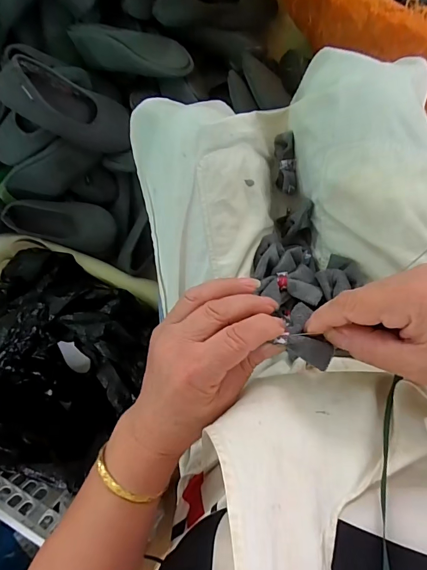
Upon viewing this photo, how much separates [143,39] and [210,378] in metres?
0.665

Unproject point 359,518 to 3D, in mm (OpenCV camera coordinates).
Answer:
(76, 121, 193)

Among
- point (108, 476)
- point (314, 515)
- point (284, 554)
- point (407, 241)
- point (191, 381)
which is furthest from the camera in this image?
point (407, 241)

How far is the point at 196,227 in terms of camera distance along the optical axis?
1.229 feet

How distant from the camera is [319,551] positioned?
0.174 meters

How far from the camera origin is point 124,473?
0.892 feet

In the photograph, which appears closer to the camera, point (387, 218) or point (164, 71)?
point (387, 218)

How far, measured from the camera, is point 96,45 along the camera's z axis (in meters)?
0.649

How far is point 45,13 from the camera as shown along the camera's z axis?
0.720 meters

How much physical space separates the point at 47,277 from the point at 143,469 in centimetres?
52.9

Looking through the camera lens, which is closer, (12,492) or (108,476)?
(108,476)

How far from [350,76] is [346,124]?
0.045 meters

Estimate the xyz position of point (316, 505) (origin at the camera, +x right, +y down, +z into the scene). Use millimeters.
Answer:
(54, 117, 196)

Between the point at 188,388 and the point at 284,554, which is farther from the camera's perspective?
the point at 188,388

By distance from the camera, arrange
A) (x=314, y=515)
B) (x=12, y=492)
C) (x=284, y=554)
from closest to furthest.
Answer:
(x=284, y=554) → (x=314, y=515) → (x=12, y=492)

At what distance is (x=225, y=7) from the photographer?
70.1cm

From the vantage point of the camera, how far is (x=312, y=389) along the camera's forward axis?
0.275 metres

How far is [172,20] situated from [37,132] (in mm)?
335

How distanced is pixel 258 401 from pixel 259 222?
20.0cm

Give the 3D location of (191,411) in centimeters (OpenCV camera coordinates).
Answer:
(-1.5, 8.4, 24.7)

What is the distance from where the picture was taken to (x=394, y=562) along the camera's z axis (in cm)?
17.1

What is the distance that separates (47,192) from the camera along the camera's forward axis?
0.760m

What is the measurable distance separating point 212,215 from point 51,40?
0.642 meters
